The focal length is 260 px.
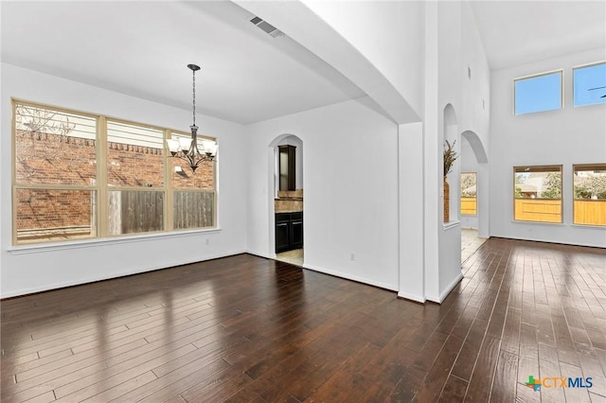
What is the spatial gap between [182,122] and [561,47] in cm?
943

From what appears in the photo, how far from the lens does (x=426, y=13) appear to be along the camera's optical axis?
3326 millimetres

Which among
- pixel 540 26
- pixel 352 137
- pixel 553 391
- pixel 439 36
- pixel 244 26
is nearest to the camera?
pixel 553 391

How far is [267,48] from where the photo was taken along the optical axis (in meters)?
2.96

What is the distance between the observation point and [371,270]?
13.4 ft

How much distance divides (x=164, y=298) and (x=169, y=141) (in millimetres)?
2078

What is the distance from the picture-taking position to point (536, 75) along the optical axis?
24.5 ft

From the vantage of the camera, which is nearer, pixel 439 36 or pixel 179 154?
pixel 439 36

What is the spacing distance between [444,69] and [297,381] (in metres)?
4.04

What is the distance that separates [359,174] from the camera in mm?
4258

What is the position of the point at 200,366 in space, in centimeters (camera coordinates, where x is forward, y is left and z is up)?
(211, 82, -132)

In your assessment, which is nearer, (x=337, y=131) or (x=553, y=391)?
(x=553, y=391)

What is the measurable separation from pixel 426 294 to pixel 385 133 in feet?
7.52

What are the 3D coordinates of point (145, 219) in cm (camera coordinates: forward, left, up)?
(479, 285, -33)

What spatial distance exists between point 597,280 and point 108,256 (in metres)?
7.68

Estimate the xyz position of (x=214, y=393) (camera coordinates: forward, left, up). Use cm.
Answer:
(182, 61, -132)

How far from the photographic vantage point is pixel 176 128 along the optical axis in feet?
16.6

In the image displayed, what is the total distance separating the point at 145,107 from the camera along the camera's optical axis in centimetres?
462

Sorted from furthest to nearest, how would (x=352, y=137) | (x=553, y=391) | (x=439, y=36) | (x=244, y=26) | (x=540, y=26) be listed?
(x=540, y=26) → (x=352, y=137) → (x=439, y=36) → (x=244, y=26) → (x=553, y=391)

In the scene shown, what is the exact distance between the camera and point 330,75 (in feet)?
11.4

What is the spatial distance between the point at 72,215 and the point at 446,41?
237 inches

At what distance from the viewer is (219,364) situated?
7.00ft

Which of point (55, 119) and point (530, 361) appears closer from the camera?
point (530, 361)
